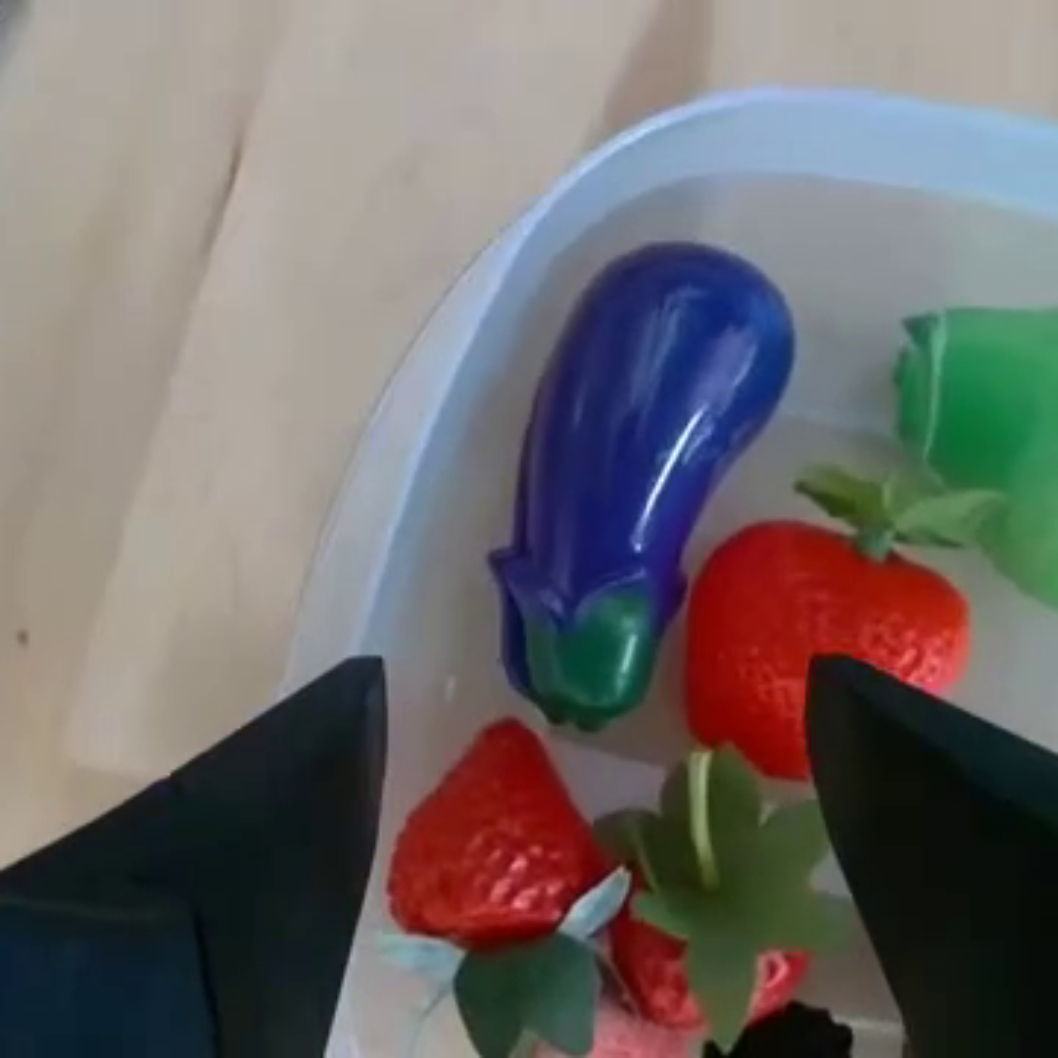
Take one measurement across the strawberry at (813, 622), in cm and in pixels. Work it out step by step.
Actual size ≈ 4.0 cm
Edges: (692, 601), (967, 650)
Apparent size = √((967 - 692)² + (650 - 601)²) = 279 px
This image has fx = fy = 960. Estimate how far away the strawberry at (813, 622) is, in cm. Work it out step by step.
Depth = focal length · actual size / apparent size = 960 · 4.0 / 279 = 13.8 cm
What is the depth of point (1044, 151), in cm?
17.4
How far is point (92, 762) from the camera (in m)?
0.155
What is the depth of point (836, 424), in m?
0.166
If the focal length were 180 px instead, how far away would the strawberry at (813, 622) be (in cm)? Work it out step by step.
Depth = focal length · actual size / apparent size = 180 · 4.0 / 279 = 2.6 cm
